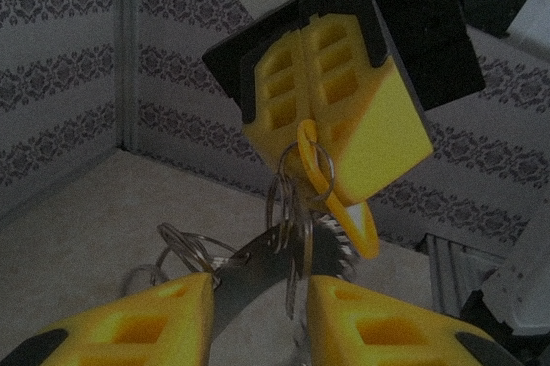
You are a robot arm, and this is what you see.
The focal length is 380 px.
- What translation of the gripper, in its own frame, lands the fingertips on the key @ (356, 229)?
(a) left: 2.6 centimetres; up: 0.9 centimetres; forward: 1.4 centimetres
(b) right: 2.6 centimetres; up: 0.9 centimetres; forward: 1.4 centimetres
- (b) right: 2.6 centimetres; up: 0.9 centimetres; forward: 1.4 centimetres
